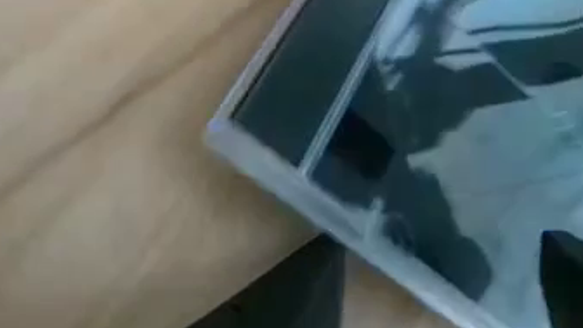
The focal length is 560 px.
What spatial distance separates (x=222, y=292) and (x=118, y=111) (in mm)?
29

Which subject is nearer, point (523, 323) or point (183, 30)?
point (183, 30)

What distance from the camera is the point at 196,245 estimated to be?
8.4cm

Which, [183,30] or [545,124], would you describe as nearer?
[183,30]

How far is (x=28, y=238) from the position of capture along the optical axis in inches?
2.94

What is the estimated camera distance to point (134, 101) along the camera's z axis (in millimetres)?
81

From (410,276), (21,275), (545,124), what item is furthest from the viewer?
(545,124)

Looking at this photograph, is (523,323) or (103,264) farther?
(523,323)

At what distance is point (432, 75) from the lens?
0.117 m

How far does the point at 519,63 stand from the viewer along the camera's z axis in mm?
132

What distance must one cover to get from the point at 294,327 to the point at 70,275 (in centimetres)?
2.9

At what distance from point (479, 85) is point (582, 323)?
0.060 metres

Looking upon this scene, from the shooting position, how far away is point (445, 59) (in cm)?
12.0

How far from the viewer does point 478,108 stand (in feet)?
0.403

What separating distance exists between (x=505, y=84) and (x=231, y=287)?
8.2cm

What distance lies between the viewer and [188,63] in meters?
0.085

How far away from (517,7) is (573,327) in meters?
0.082

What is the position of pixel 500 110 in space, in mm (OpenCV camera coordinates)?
(49, -13, 126)

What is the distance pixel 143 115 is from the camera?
0.081 meters

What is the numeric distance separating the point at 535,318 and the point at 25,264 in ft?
0.333

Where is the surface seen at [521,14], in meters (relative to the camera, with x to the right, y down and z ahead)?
(0.058, -0.038, 0.134)

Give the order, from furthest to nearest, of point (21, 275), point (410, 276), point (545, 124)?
point (545, 124), point (410, 276), point (21, 275)

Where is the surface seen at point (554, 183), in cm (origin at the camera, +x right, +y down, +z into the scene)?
(6.5, 0.5, 13.2)
